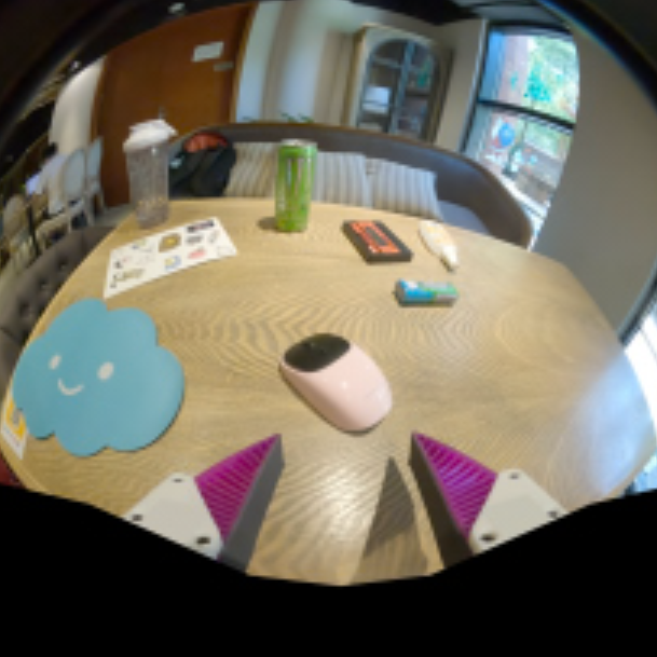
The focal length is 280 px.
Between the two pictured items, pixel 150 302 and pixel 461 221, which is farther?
pixel 461 221

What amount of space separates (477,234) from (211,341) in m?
0.608

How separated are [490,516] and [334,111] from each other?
9.647 ft

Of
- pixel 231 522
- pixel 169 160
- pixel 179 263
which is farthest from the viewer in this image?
pixel 169 160

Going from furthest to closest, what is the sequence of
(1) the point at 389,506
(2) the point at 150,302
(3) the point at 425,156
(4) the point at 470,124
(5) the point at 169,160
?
(4) the point at 470,124 > (3) the point at 425,156 > (5) the point at 169,160 > (2) the point at 150,302 > (1) the point at 389,506

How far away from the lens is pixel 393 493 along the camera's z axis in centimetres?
18.7

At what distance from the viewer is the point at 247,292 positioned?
0.330m

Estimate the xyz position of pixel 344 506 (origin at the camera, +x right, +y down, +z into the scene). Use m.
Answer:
(0.011, 0.130, 0.178)

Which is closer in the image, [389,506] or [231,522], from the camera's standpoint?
[231,522]

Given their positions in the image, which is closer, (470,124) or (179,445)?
(179,445)

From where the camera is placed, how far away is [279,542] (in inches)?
6.03

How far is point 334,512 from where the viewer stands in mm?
174

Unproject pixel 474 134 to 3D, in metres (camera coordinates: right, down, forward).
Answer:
(1.138, -1.555, 1.616)

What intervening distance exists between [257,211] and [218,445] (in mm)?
435

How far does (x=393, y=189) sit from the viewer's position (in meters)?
1.082

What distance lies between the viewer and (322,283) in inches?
14.13

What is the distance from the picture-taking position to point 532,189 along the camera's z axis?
1.256 metres

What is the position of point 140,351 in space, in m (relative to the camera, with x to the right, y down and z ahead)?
(-0.196, 0.023, 0.246)

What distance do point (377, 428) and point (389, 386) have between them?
4.7 cm

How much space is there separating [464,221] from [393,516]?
129.7cm

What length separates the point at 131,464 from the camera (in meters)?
0.169

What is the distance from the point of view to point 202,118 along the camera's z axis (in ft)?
6.570

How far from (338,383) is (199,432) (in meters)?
0.124
